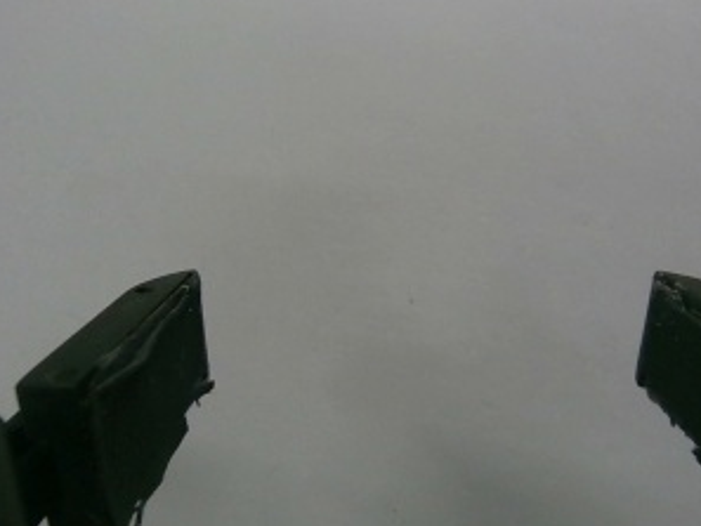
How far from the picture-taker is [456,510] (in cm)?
12.8

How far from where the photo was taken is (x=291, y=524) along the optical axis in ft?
0.41

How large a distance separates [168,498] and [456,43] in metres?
0.22

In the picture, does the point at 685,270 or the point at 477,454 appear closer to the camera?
the point at 477,454

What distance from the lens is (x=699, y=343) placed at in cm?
7.5

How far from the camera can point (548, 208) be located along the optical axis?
0.18 m

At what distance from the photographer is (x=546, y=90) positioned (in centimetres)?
22.0

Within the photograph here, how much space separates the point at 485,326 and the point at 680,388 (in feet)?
0.25

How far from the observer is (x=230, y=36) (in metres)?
0.24

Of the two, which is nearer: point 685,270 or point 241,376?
point 241,376

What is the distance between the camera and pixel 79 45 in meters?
0.23

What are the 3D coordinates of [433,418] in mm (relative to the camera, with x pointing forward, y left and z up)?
(141, -23, -43)

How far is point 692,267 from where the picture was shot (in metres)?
0.17

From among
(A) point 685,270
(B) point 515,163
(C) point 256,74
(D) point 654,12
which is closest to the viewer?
(A) point 685,270

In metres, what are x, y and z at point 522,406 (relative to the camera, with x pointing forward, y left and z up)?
(0.143, -0.049, -0.041)

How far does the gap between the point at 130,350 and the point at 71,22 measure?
0.23 metres

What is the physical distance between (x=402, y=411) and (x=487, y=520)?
3.4 centimetres

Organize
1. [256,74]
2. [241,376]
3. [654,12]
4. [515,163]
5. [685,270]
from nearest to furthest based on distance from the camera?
1. [241,376]
2. [685,270]
3. [515,163]
4. [256,74]
5. [654,12]

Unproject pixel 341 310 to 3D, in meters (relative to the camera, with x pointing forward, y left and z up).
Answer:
(0.159, 0.003, -0.015)

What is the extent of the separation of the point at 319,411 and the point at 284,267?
4.9cm

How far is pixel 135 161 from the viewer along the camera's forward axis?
0.634 feet

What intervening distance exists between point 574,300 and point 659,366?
0.08 m
